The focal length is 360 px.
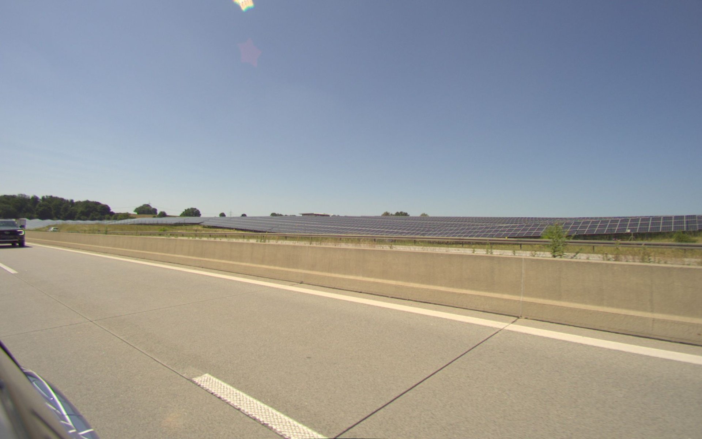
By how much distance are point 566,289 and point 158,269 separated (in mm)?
11621

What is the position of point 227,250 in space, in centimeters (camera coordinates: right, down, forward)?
(-366, 95, 1129)

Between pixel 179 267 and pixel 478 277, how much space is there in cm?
1037

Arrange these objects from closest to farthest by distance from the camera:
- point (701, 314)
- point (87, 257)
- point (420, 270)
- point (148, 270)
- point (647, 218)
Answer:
1. point (701, 314)
2. point (420, 270)
3. point (148, 270)
4. point (87, 257)
5. point (647, 218)

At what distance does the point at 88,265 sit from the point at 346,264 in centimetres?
1116

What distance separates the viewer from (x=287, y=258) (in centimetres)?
936

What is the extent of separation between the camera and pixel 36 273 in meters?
11.3

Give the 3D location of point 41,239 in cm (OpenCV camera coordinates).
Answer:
(-2412, 166, 2898)

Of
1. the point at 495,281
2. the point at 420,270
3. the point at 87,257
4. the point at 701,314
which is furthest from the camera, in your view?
the point at 87,257

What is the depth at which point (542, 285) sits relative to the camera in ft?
17.7

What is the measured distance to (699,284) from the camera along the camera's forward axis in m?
4.32

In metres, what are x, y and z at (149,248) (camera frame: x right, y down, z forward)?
(-8.17, 1.22, 15.19)

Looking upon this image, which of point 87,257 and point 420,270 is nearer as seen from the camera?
point 420,270

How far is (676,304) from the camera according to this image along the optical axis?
4.46 metres

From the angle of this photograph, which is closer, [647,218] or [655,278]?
[655,278]

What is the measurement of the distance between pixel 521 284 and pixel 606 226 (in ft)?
170

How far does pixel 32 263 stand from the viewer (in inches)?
575

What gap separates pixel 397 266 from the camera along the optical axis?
7.11m

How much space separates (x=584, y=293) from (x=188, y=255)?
1177 centimetres

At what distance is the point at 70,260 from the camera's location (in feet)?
51.0

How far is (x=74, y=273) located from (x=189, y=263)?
3.29 m

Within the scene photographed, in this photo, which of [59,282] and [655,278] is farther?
[59,282]

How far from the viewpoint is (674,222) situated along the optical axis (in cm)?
4278
